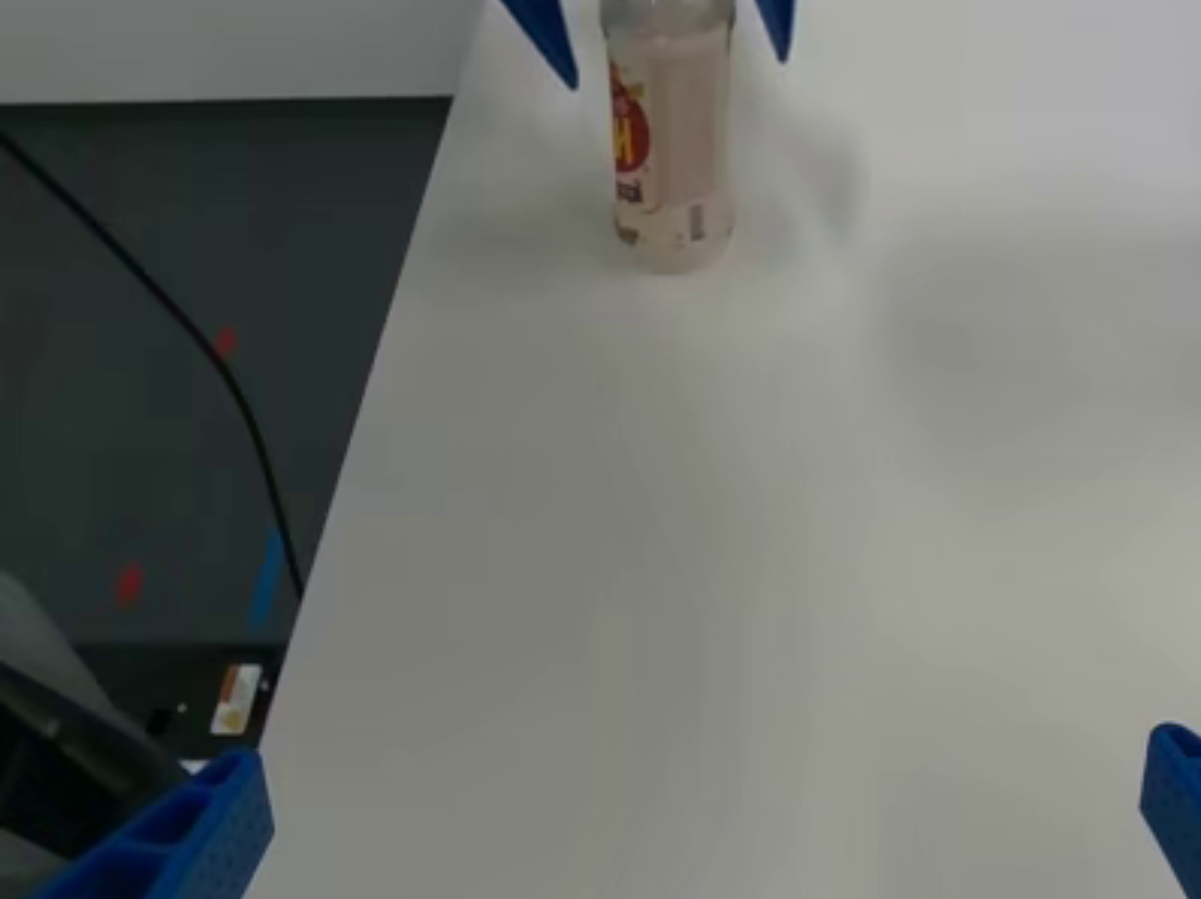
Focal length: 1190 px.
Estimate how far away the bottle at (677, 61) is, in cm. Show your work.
Real span ≈ 5.2 cm
Edges: (611, 61), (728, 61)
Span in pixels = 728 − 611 = 117 px
Distance from the camera = focal length × real span / span in pixels = 1190 × 5.2 / 117 = 52.9 cm
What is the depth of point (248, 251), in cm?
176.7
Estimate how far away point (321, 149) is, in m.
1.94
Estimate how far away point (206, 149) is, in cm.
193.5
